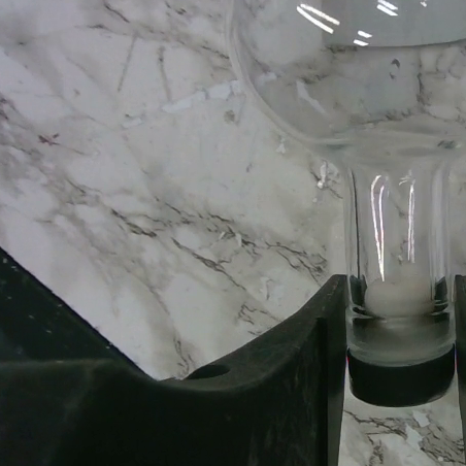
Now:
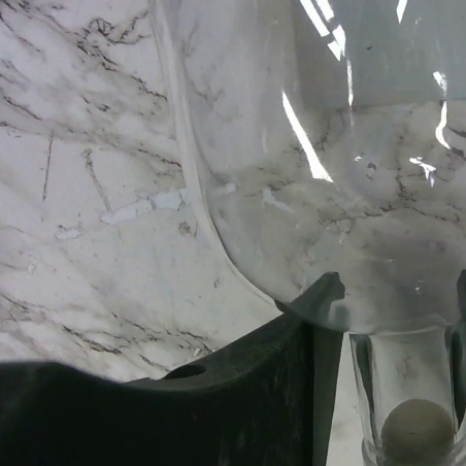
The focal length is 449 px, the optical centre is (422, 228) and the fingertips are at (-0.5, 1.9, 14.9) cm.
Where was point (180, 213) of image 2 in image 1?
[228, 103]
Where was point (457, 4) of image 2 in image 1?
out of view
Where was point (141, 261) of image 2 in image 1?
[188, 147]
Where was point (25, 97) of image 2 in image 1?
[121, 4]
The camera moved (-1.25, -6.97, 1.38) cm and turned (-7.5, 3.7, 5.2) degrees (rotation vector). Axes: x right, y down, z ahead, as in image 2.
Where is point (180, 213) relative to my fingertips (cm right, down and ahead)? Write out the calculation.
Match in image 1: (228, 103)
Lens distortion: small
Without the rotation = (228, 103) rotated by (7.5, -3.7, -5.2) degrees = (168, 53)
Disparity in y = 53 - 213 = -160 px
Pixels from centre = 53 - 228 = -175 px
Depth = (focal length · move down - pixels from centre · move ahead) / disparity = (449 · (-6.97) - (-175) · 1.38) / (-160) = (-3129.53 - (-241.5)) / (-160) = -2888.03 / (-160) = 18.1 cm
Right of the camera = (x - centre x) · depth / focal length = (180 - 422) · 18.1 / 449 = -9.8 cm
Down from the camera = (y - centre y) · depth / focal length = (213 - 228) · 18.1 / 449 = -0.6 cm
Offset = (right, down, depth) - fingertips = (-9.8, -0.6, 18.1) - (-0.5, 1.9, 14.9) = (-9.3, -2.5, 3.2) cm
Is that point where the fingertips would close? no
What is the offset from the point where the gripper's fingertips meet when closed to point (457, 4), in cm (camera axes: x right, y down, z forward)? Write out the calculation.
Match in image 1: out of view, so can't triangulate
Depth by eye ≈ 13.3 cm
Right of the camera = (x - centre x) · depth / focal length = (457 - 422) · 13.3 / 449 = 1.0 cm
Down from the camera = (y - centre y) · depth / focal length = (4 - 228) · 13.3 / 449 = -6.6 cm
Offset = (right, down, depth) - fingertips = (1.0, -6.6, 13.3) - (-0.5, 1.9, 14.9) = (1.5, -8.5, -1.6) cm
Is that point where the fingertips would close? no
